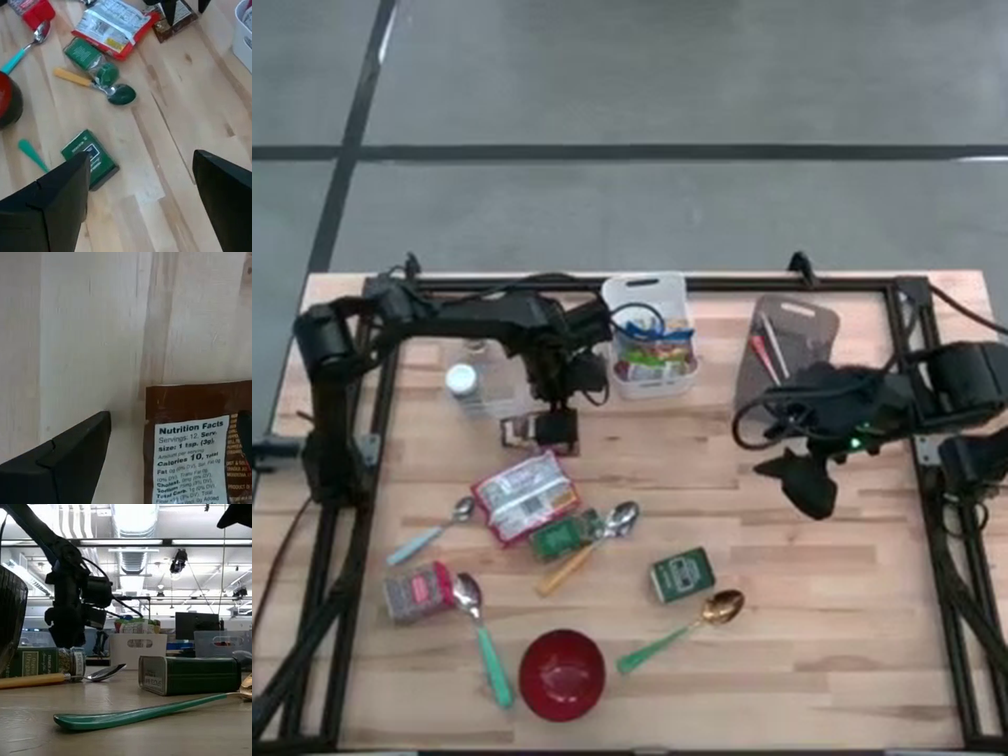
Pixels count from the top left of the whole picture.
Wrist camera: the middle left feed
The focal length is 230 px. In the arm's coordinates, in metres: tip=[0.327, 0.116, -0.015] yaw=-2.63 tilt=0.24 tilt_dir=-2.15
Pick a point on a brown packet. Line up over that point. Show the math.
Brown packet: at (211, 441)
Spot straight below the gripper: (174, 419)
Error right in the image ≈ 0.016 m
Error up in the image ≈ -0.009 m
Image right, in the arm's axes = (cos(yaw), sin(yaw)) = (cos(-2.63), sin(-2.63)) = (-0.872, -0.490)
Image up, in the arm's axes = (-sin(yaw), cos(yaw)) = (0.490, -0.872)
Move = error right × image right + error up × image up = 0.016 × (-0.872, -0.490) + (-0.009) × (0.490, -0.872) = (-0.018, 0.000) m
Target = tip + move = (0.327, 0.116) + (-0.018, 0.000) = (0.309, 0.116) m
Length of the move = √((-0.018)² + 0.000²) = 0.018 m
Lined up to begin with (within 0.02 m)? 0.018 < 0.02, so yes
